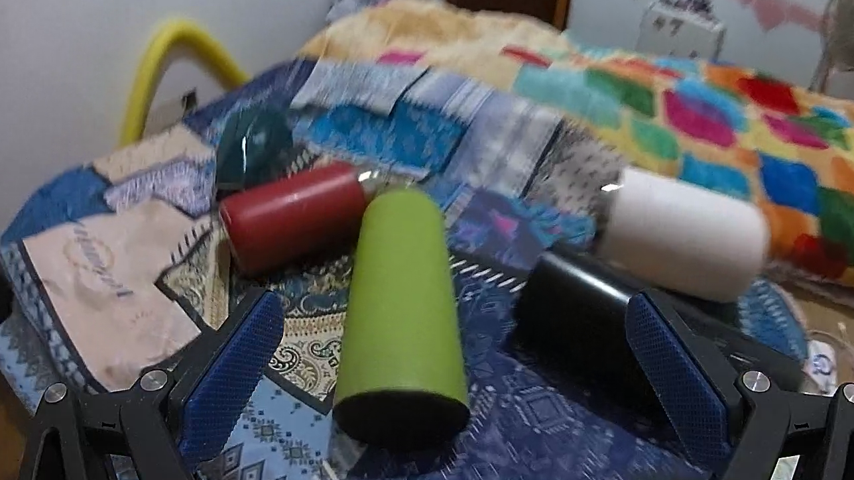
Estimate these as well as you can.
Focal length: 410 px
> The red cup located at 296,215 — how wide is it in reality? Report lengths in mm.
63 millimetres
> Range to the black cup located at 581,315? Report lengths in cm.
21.1 centimetres
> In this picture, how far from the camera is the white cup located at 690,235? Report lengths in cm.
25.0 centimetres
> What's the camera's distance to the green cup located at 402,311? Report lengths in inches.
7.6 inches
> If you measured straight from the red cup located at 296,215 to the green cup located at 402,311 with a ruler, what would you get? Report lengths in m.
0.125 metres
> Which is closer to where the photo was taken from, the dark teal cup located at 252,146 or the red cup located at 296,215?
The red cup
